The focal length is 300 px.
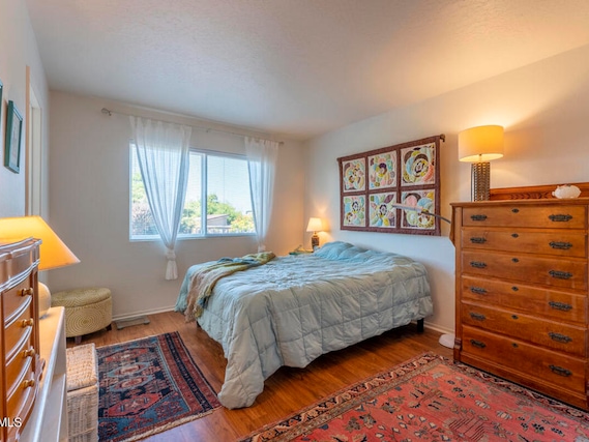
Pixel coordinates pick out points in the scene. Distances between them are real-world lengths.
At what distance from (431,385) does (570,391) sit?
2.70ft

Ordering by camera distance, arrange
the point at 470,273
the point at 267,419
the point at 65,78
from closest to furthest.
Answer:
the point at 267,419 < the point at 470,273 < the point at 65,78

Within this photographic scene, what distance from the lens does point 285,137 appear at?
478 centimetres

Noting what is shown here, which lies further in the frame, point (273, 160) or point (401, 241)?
point (273, 160)

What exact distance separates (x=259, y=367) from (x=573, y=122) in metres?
2.96

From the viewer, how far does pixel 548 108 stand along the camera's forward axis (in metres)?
2.34

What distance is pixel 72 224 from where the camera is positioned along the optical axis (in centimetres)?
330

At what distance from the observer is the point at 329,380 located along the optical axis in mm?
2182

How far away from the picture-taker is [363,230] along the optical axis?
3894 mm

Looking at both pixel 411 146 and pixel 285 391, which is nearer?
pixel 285 391

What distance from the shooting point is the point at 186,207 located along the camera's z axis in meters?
3.98

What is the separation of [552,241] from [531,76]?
1.50m

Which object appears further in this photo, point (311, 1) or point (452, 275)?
point (452, 275)

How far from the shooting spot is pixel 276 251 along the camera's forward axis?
475cm

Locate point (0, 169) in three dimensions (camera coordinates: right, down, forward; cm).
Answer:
(-136, -24, 144)

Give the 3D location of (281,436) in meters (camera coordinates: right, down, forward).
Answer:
(-0.07, 1.18, 1.63)

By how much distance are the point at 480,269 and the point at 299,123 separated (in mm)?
2903

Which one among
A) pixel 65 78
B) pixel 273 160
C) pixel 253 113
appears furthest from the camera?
pixel 273 160

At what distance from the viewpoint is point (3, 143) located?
4.91 feet

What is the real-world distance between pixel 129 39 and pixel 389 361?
320 cm

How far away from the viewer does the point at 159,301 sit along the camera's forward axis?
3.78m

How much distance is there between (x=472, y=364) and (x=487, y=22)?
8.18 ft

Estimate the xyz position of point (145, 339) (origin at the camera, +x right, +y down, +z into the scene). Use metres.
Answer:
(-1.44, 1.14, 2.95)
